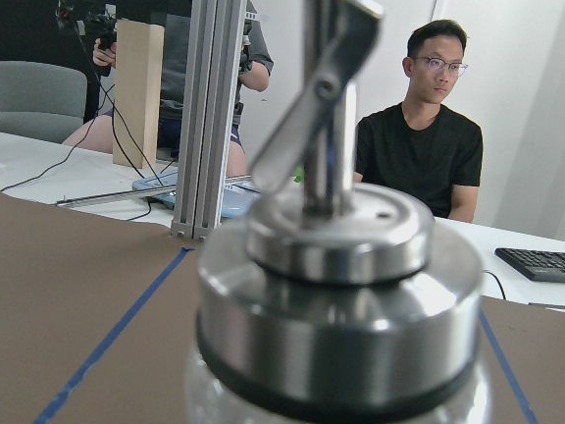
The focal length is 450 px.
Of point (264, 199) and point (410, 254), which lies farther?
point (264, 199)

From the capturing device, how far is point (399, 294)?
16.1 cm

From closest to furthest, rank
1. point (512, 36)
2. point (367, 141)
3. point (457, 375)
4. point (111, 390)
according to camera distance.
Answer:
point (457, 375) → point (111, 390) → point (367, 141) → point (512, 36)

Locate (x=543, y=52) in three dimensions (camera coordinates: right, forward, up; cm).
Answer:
(129.4, 224.9, 79.0)

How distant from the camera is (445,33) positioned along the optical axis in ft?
4.814

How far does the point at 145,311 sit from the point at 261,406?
350mm

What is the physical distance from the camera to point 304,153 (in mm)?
161

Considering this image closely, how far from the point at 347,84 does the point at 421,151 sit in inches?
59.67

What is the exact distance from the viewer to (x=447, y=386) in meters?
0.171

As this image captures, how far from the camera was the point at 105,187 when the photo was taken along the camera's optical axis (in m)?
1.110

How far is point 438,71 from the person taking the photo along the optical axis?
1460 mm

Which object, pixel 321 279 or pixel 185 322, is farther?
pixel 185 322

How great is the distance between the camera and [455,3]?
87.93 inches

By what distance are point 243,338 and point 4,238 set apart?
1.804ft

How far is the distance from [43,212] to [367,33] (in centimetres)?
65.8

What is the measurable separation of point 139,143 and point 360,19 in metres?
1.230

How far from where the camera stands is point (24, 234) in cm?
60.3

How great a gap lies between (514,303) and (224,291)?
598 mm

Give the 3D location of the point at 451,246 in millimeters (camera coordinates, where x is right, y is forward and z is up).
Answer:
(77, 207, -16)

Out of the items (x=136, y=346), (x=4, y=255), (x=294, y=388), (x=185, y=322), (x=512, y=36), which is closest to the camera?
(x=294, y=388)

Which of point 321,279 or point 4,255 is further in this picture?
point 4,255

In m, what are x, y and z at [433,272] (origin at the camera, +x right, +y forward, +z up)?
(0.059, 0.178, -0.024)

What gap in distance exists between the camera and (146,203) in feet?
3.337
